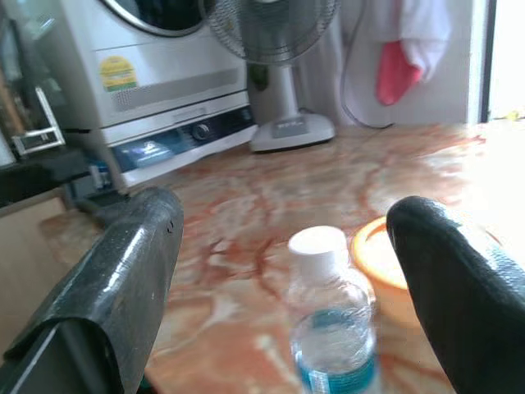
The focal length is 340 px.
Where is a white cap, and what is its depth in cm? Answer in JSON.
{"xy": [317, 248], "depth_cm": 17.5}
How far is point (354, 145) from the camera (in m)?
0.816
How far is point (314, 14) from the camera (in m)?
0.857
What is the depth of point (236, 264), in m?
0.422
